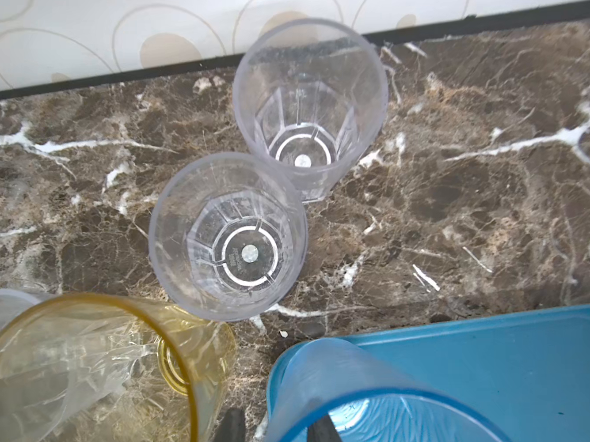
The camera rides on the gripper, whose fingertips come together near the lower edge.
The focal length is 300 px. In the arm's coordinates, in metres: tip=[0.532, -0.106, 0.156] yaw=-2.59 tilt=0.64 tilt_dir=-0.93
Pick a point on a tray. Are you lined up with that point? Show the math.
Tray: at (553, 372)
Where the gripper would land, going straight down: (272, 429)
Error right in the picture ≈ 0.196 m
Error up in the picture ≈ -0.007 m, after correcting for the viewing angle (in raw pixels, the point is above the landing spot)
Picture right, in the arm's axes = (cos(yaw), sin(yaw)) = (cos(-2.59), sin(-2.59)) = (-0.852, -0.524)
Picture up, in the arm's axes = (-sin(yaw), cos(yaw)) = (0.524, -0.852)
Move = error right × picture right + error up × picture up = 0.196 × (-0.852, -0.524) + (-0.007) × (0.524, -0.852) = (-0.171, -0.097) m
Target = tip + move = (0.532, -0.106) + (-0.171, -0.097) = (0.361, -0.203) m
Length of the move = √((-0.171)² + (-0.097)²) = 0.197 m
Lined up (within 0.02 m)? 0.197 ≥ 0.02, so no
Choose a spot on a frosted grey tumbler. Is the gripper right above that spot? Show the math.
Frosted grey tumbler: at (315, 64)
Where the gripper would land, going straight down: (272, 429)
Error right in the picture ≈ 0.023 m
Error up in the picture ≈ 0.177 m
Picture right, in the arm's axes = (cos(yaw), sin(yaw)) = (cos(-2.59), sin(-2.59)) = (-0.852, -0.524)
Picture up, in the arm's axes = (-sin(yaw), cos(yaw)) = (0.524, -0.852)
Move = error right × picture right + error up × picture up = 0.023 × (-0.852, -0.524) + 0.177 × (0.524, -0.852) = (0.073, -0.163) m
Target = tip + move = (0.532, -0.106) + (0.073, -0.163) = (0.605, -0.269) m
Length of the move = √(0.073² + (-0.163)²) = 0.179 m
Lined up (within 0.02 m)? 0.179 ≥ 0.02, so no
